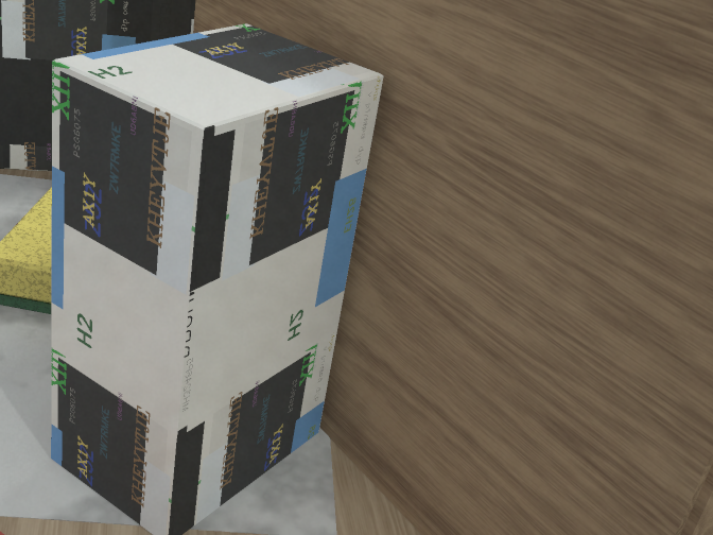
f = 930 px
Need depth of the box at 198,260 from the camera. Report lengths in cm. Say it as you would aloud. Twenty-nine centimetres
Need depth of the surface at 293,169 from the camera. Report lengths in cm. Say it as you would aloud. Thirty-one centimetres
Need depth of the surface at 118,168 from the camera. Report lengths in cm. Say it as you would aloud. Twenty-nine centimetres
Need depth of the surface at 600,313 from the camera. Report lengths in cm. Say it as you would aloud. Twenty-eight centimetres
Need depth of the surface at 682,210 from the camera. Report lengths in cm. Say it as you would aloud. Twenty-five centimetres
